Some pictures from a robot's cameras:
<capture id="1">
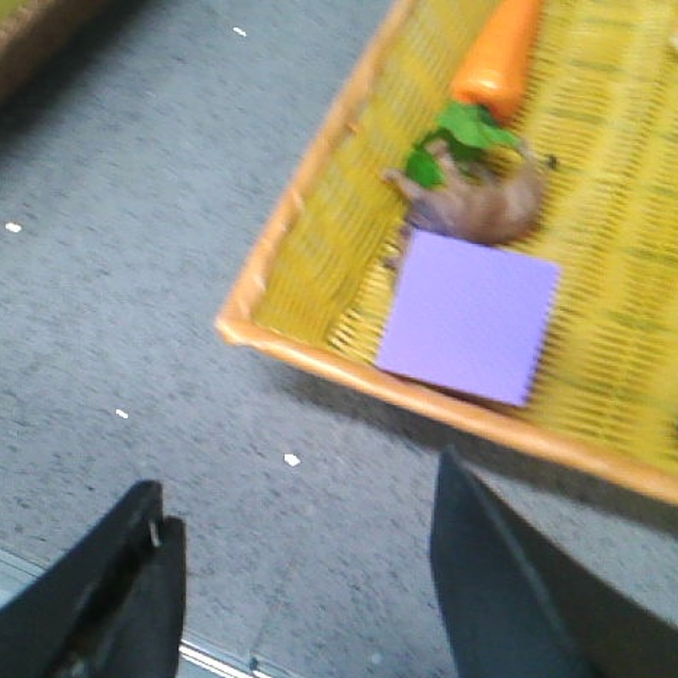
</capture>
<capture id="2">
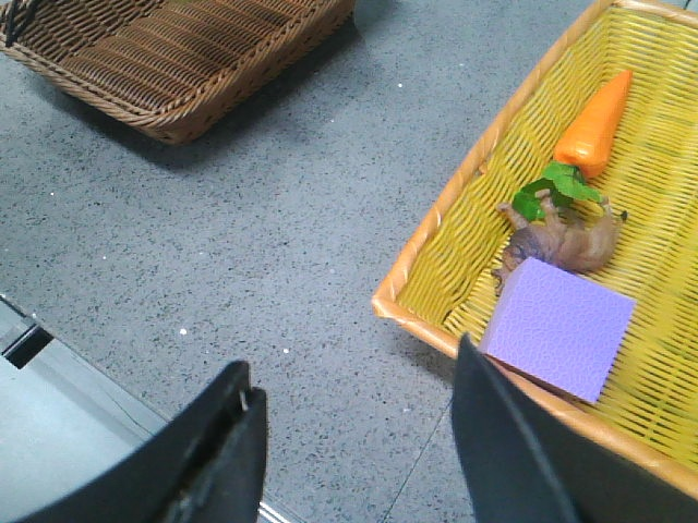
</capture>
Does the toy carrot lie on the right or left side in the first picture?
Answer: right
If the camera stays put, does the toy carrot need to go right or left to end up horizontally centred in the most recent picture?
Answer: left
